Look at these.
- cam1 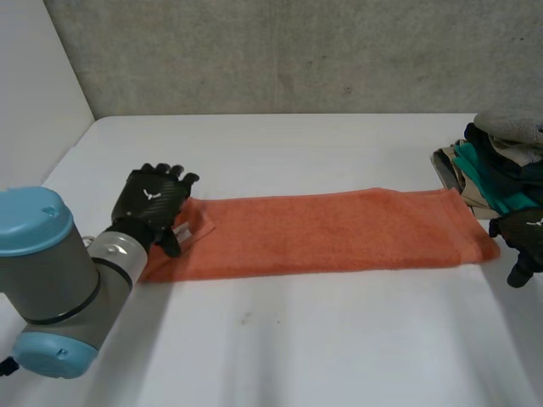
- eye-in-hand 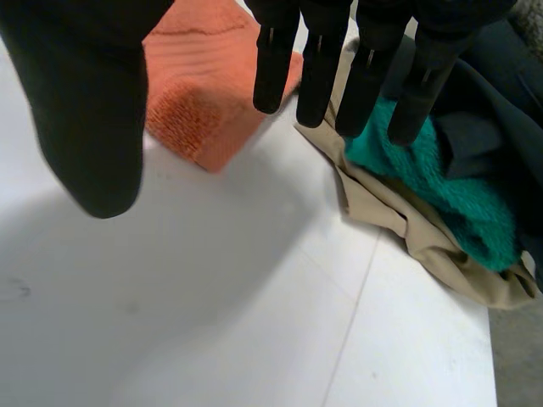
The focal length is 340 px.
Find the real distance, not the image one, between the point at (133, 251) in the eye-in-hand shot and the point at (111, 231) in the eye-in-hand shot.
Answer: 0.5 inches
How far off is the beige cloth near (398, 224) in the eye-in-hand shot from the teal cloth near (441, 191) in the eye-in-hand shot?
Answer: 1.4 inches
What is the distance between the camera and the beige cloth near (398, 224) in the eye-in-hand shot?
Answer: 8.9 inches
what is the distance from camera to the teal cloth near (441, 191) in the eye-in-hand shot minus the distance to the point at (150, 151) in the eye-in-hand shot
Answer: 1.6 inches
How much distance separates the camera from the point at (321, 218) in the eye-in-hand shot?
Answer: 8.4 inches
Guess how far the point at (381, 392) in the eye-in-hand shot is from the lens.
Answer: 6.7 inches
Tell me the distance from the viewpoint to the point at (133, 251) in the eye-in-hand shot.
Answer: 5.2 inches
